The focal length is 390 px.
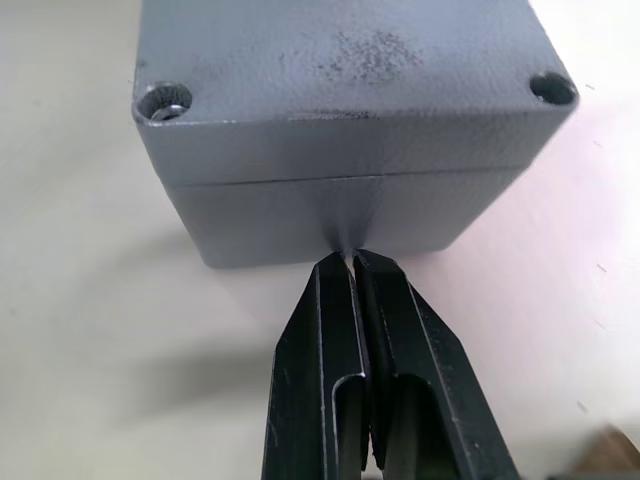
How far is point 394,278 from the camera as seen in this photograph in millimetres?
79

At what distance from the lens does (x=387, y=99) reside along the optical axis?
2.34 inches

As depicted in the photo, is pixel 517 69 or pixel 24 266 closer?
pixel 517 69

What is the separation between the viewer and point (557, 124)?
0.212 feet

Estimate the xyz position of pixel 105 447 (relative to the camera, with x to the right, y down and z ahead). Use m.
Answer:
(-0.051, 0.050, 0.094)

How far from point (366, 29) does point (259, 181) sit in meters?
0.03

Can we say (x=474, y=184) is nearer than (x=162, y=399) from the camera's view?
Yes

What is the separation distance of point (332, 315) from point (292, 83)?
3.9 cm

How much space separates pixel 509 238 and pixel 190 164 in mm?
97

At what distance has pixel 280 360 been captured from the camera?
6.4 cm

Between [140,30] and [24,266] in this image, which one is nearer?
[140,30]

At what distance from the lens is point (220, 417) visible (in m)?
0.10

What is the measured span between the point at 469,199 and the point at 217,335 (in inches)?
2.76

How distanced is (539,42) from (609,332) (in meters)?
0.09

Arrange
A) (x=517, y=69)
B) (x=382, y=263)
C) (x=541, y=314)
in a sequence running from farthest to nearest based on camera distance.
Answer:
(x=541, y=314), (x=382, y=263), (x=517, y=69)

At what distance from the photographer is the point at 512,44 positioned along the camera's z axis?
0.07 metres

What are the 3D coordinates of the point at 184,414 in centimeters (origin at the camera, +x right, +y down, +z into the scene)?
(-3.3, 4.3, 9.7)

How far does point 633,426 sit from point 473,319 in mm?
49

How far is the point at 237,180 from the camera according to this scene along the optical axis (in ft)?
0.22

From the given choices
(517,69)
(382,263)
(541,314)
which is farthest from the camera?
(541,314)

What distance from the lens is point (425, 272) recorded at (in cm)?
11.0

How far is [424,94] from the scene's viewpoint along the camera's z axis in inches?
2.37

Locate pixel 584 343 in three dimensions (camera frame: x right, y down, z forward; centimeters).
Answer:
(7.6, 2.9, 11.0)
